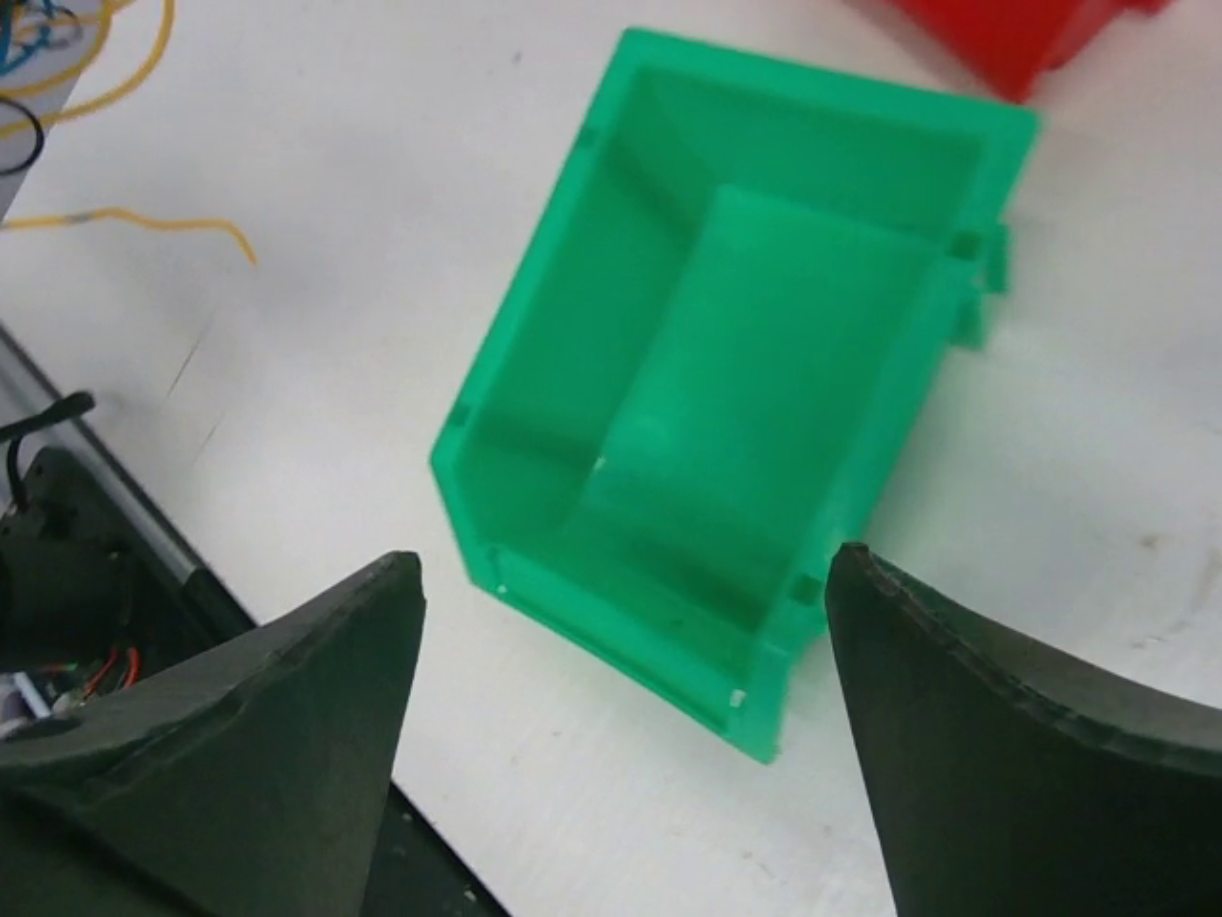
Verify: width of the green plastic bin located at (768, 256) > 260 mm?

no

Order the red plastic two-compartment bin located at (1014, 39) and the green plastic bin located at (768, 256) by distance to the camera: which is closest?

the red plastic two-compartment bin

What's the real length of the green plastic bin located at (768, 256), longest dimension, in millimetres? No need to be exact.

179 mm

